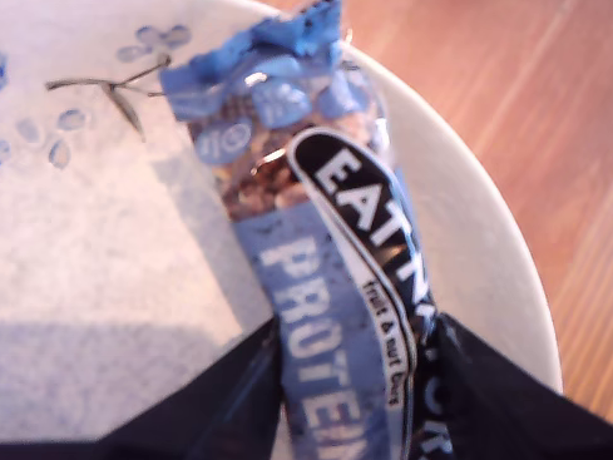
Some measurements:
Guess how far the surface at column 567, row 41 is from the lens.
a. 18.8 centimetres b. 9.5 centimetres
a.
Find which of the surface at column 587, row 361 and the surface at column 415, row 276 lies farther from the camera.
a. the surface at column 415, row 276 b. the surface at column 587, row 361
b.
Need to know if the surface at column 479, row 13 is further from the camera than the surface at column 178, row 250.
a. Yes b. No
a.
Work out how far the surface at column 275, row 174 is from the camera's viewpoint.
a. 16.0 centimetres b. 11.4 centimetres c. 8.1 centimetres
b.
